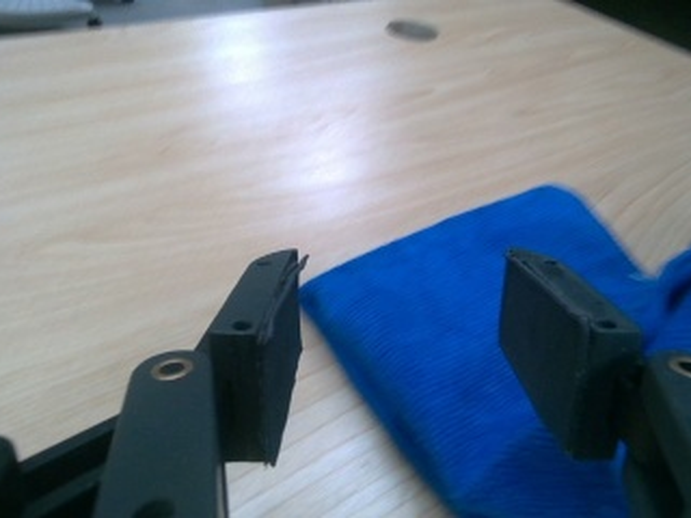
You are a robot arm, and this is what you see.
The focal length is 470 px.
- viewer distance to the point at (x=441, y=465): 14.4cm
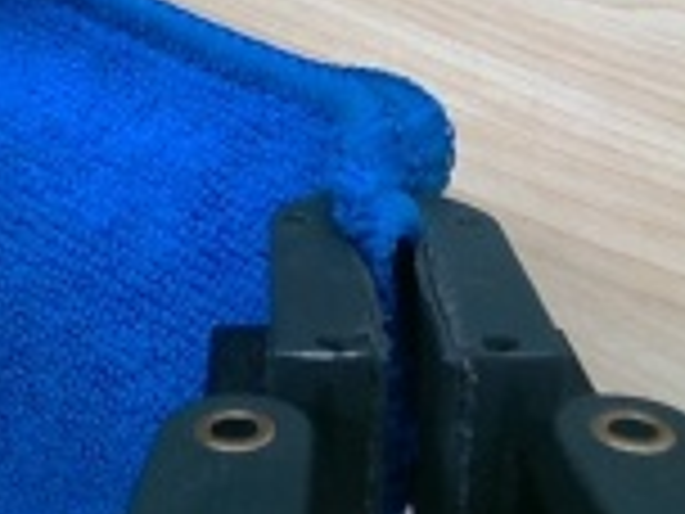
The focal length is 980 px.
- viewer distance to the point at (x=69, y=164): 11.9cm
